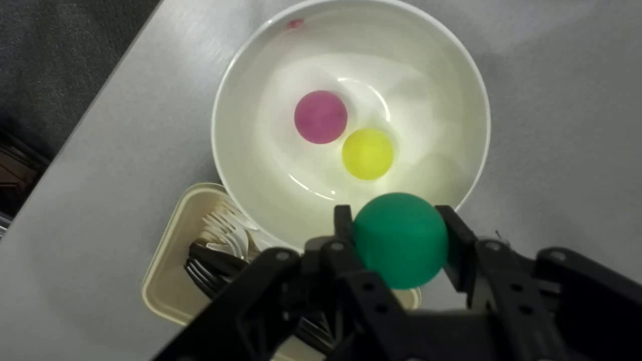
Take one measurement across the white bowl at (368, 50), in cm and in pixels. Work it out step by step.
Real size ≈ 17.0 cm
Edge pixels: (213, 149), (481, 78)
Apparent size = √((481 - 213)² + (149 - 78)²) = 277 px
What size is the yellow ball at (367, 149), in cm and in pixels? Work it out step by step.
Real size ≈ 3.9 cm
Edge pixels: (367, 128), (367, 179)
Apparent size = 179 - 128 = 51 px
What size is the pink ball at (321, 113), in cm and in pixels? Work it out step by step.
Real size ≈ 3.8 cm
Edge pixels: (321, 91), (321, 143)
Apparent size = 143 - 91 = 52 px
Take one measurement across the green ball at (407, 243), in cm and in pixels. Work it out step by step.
Real size ≈ 3.9 cm
Edge pixels: (363, 207), (439, 269)
Apparent size = √((439 - 363)² + (269 - 207)²) = 98 px
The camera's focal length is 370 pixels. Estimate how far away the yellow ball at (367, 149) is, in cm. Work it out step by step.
Distance = focal length · real size / apparent size = 370 · 3.9 / 51 = 28.3 cm
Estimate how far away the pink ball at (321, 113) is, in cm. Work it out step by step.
Distance = focal length · real size / apparent size = 370 · 3.8 / 52 = 27.0 cm
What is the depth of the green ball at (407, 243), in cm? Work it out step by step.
Distance = focal length · real size / apparent size = 370 · 3.9 / 98 = 14.7 cm
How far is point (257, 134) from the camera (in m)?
0.282
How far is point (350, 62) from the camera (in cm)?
27.3
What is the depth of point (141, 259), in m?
0.377
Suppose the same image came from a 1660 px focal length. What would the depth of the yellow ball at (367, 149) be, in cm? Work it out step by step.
Distance = focal length · real size / apparent size = 1660 · 3.9 / 51 = 126.9 cm
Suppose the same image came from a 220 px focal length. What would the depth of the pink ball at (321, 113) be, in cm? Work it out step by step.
Distance = focal length · real size / apparent size = 220 · 3.8 / 52 = 16.1 cm
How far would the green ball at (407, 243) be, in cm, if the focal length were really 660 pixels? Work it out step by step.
Distance = focal length · real size / apparent size = 660 · 3.9 / 98 = 26.3 cm
